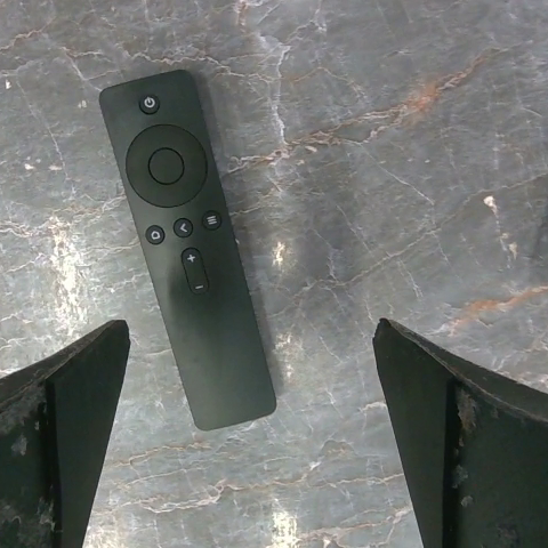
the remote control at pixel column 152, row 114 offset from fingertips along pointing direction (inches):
3
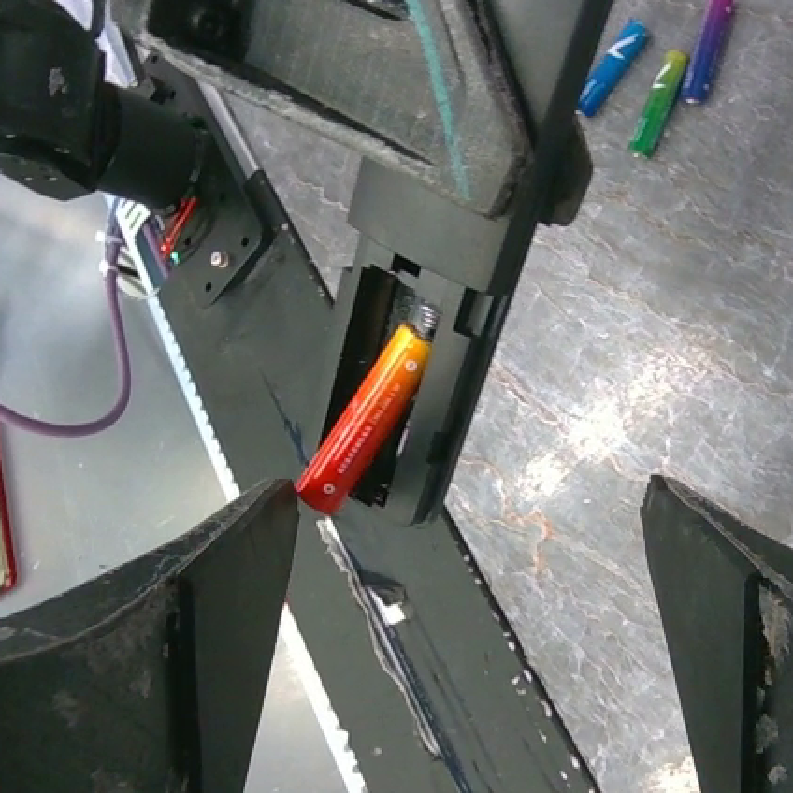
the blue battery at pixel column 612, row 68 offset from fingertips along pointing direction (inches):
9
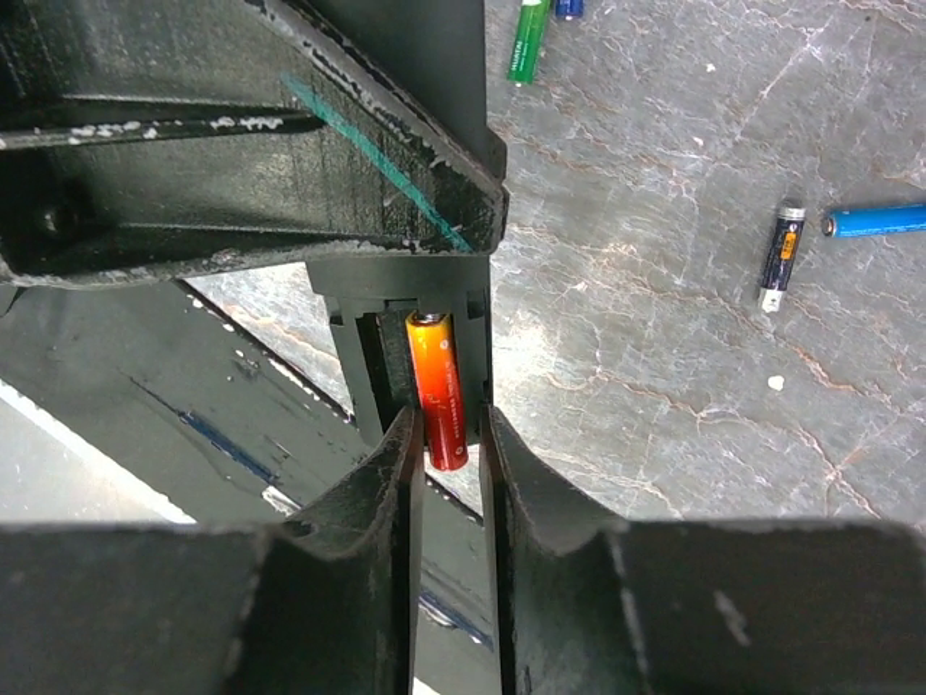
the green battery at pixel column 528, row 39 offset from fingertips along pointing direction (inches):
6
